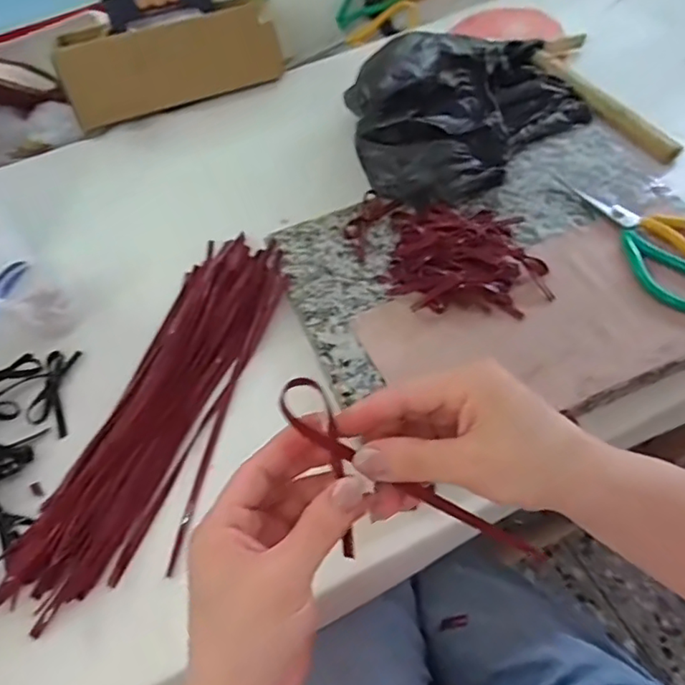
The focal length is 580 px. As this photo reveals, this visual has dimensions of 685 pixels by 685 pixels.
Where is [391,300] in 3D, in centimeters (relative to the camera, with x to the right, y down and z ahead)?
(4.3, -3.7, 50.5)

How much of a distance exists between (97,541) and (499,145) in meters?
0.496

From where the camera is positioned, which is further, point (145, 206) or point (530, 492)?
point (145, 206)

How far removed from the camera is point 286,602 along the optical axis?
255 millimetres

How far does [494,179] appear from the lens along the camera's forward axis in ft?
1.768

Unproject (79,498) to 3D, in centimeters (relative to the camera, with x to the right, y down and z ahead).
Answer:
(-19.4, 11.5, 42.5)

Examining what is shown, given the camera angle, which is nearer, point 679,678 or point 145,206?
point 145,206

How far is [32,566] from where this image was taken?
40.3cm

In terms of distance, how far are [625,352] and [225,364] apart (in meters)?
0.331

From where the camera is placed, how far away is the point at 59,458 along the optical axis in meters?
0.469

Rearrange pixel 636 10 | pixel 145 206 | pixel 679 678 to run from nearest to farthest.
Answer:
pixel 145 206 → pixel 636 10 → pixel 679 678

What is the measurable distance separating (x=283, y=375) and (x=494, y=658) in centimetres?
28.7

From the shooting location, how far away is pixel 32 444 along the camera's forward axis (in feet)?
1.547

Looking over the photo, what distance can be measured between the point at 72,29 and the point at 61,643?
74.0 centimetres

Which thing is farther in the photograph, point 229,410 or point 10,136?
point 10,136

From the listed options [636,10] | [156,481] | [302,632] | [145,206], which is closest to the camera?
[302,632]

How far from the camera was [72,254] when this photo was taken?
24.65 inches

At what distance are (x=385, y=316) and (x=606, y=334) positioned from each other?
182 millimetres

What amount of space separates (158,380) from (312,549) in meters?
0.261

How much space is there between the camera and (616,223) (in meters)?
0.529

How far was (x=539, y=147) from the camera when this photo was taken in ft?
1.984

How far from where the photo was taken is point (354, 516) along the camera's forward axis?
28.6 centimetres

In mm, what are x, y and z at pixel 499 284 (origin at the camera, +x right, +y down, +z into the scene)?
(134, -50, 493)
